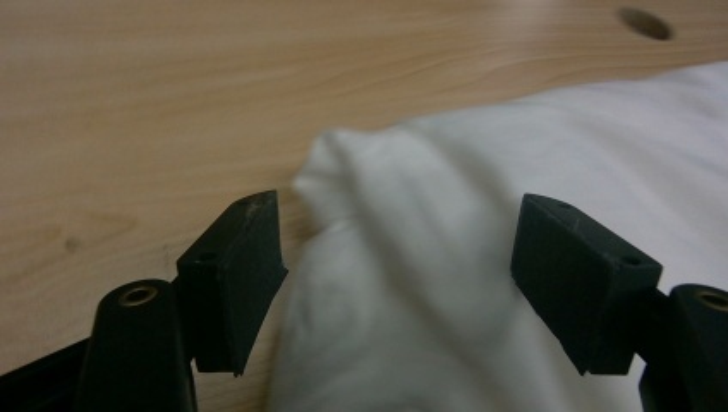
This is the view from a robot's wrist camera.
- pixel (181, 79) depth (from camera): 18.7 centimetres
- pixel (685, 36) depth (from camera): 30.1 centimetres
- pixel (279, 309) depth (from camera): 11.9 centimetres
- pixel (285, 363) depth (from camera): 10.7 centimetres
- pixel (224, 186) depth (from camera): 15.6 centimetres
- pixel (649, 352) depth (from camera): 6.7 centimetres
